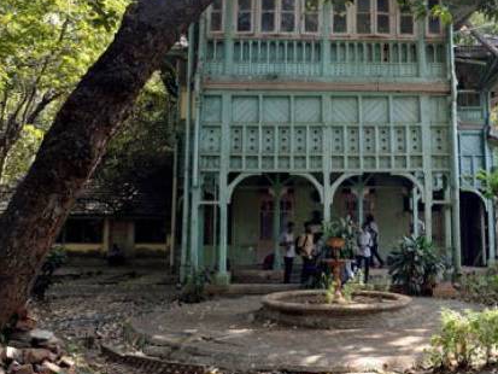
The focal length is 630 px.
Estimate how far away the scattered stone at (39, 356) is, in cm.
626.6
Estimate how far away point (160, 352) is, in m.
8.719
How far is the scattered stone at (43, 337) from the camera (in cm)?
674.6
